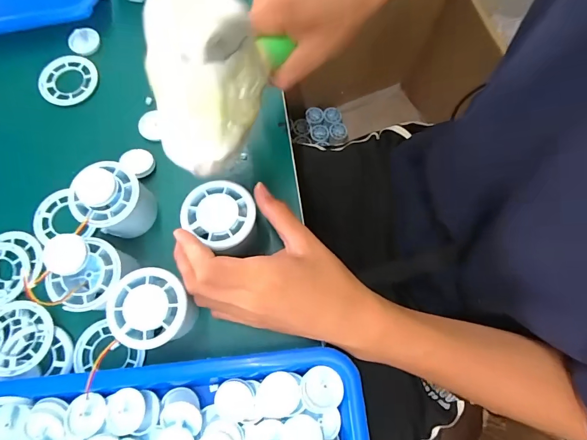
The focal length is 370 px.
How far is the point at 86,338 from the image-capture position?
31.2 centimetres

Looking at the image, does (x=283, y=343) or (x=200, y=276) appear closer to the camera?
(x=200, y=276)

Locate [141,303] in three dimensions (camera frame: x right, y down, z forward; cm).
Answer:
(-11.2, 6.1, 27.1)

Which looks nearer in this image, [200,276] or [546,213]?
[200,276]

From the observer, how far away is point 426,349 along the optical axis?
0.287m

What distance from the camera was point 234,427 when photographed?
284mm

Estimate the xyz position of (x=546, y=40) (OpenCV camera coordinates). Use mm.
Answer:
(170, -121, 248)

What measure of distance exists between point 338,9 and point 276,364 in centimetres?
27.5

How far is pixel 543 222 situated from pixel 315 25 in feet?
0.764

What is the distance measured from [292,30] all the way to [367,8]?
0.198 feet

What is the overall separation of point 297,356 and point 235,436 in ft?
0.246

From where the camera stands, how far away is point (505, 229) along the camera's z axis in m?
0.327

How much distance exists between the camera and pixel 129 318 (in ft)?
0.880

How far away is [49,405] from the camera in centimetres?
28.2

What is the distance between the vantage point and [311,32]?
281mm

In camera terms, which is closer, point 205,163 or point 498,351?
point 205,163

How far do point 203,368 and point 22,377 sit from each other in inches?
5.56

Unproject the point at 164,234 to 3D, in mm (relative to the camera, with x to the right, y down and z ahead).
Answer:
(-125, 14, 356)

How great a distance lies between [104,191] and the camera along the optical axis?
11.66 inches

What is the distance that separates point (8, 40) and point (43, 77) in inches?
2.69

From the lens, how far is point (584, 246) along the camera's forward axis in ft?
0.875
